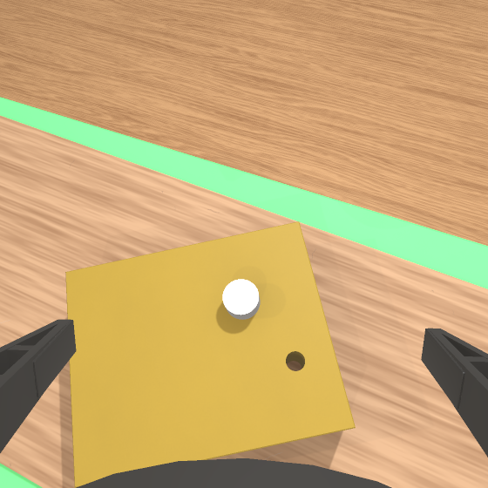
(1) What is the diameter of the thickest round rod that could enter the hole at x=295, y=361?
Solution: 1.0cm.
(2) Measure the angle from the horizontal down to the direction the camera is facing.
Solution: 68 deg.
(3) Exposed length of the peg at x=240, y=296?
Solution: 1.1cm.
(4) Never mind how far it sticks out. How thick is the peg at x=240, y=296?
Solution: 1.9cm.
